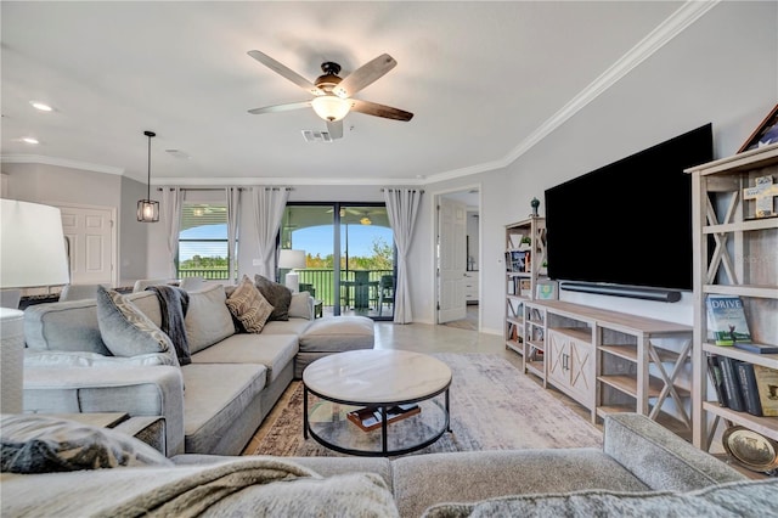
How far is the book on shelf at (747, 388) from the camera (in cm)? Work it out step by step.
Endpoints: (744, 362), (754, 415)
Physical size ≈ 24.7 cm
Size in the image = sqrt((754 - 744)^2 + (415 - 362)^2) = 54 px
Focal length ≈ 310 px
Depth = focal length * physical size / size in the image = 310 * 24.7 / 54 = 141.8 cm
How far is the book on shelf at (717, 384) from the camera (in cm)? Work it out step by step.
Endpoints: (712, 355), (722, 406)
Physical size ≈ 25.7 cm
Size in the image = sqrt((722 - 712)^2 + (406 - 355)^2) = 52 px
Depth = focal length * physical size / size in the image = 310 * 25.7 / 52 = 153.2 cm
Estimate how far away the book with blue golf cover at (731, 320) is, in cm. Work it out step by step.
Endpoints: (728, 295), (728, 345)
Physical size ≈ 24.6 cm
Size in the image = 345 - 295 = 50 px
Depth = focal length * physical size / size in the image = 310 * 24.6 / 50 = 152.5 cm
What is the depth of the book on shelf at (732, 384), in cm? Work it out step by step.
Endpoints: (726, 356), (737, 411)
Physical size ≈ 26.3 cm
Size in the image = sqrt((737 - 726)^2 + (411 - 356)^2) = 56 px
Depth = focal length * physical size / size in the image = 310 * 26.3 / 56 = 145.6 cm
